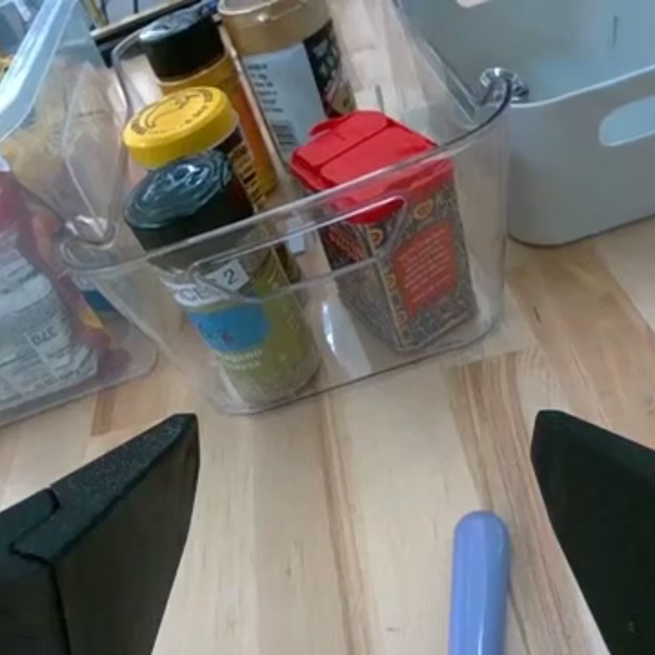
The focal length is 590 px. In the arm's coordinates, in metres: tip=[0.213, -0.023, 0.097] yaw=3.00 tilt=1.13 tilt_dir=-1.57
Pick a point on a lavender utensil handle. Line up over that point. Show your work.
Lavender utensil handle: pixel (481, 564)
Where the gripper would land: (449, 619)
Gap right in the image ≈ 0.012 m
Gap up in the image ≈ 0.015 m
Image right, in the arm's axes = (cos(yaw), sin(yaw)) = (cos(3.00), sin(3.00)) = (-0.990, 0.141)
Image up, in the arm's axes = (-sin(yaw), cos(yaw)) = (-0.141, -0.990)
Move = gap right * image right + gap up * image up = 0.012 * (-0.990, 0.141) + 0.015 * (-0.141, -0.990) = (-0.014, -0.013) m
Target = tip + move = (0.213, -0.023) + (-0.014, -0.013) = (0.199, -0.036) m
Length of the move = sqrt((-0.014)^2 + (-0.013)^2) = 0.019 m
Lined up before the move (within 0.02 m)? 0.019 < 0.02, so yes
